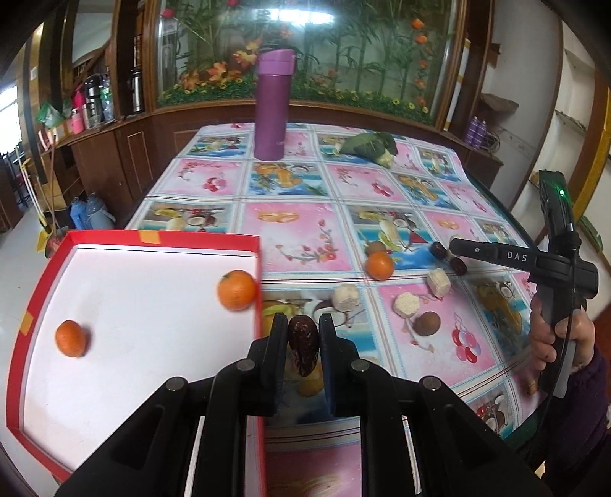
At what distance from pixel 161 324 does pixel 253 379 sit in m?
0.147

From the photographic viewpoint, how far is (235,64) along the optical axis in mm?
901

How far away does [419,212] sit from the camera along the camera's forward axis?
366mm

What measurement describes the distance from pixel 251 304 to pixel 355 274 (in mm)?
122

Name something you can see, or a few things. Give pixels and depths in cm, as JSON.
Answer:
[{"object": "red-rimmed white tray", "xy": [152, 242], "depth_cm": 22.2}, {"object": "date", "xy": [302, 346], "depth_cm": 11.5}]

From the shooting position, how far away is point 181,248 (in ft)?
0.763

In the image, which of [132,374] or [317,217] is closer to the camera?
[132,374]

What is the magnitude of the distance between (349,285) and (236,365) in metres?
0.151

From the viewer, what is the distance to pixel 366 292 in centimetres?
24.0

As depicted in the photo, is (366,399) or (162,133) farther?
(162,133)

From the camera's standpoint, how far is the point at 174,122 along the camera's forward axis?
1.037 meters

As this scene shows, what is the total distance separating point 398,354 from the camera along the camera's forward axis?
19.2 cm

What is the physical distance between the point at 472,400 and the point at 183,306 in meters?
0.293

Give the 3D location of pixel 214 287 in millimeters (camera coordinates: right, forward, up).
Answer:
(-85, 215, -28)

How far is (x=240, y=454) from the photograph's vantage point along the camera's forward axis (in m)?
0.045

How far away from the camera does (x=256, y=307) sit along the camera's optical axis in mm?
194

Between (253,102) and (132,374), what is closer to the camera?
(132,374)

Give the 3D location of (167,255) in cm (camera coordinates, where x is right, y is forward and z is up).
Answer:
(-15.0, 22.9, 0.3)
